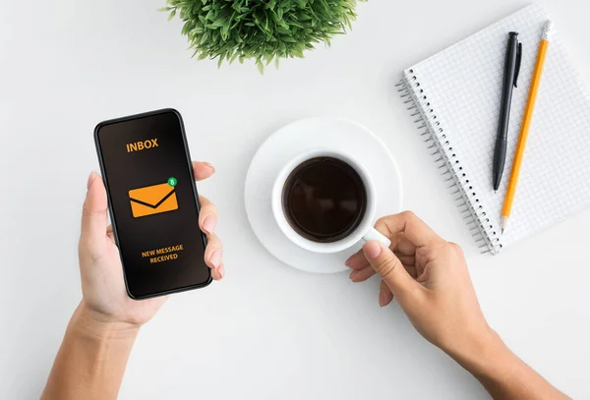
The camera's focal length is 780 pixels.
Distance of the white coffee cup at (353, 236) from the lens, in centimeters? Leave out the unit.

63.1

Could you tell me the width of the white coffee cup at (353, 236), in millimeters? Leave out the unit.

84

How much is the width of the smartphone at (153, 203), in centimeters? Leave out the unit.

7.0

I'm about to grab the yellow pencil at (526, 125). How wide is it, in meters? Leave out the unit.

0.007

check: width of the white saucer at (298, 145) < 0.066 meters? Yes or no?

no

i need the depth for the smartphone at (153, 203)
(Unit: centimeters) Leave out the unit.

61.9

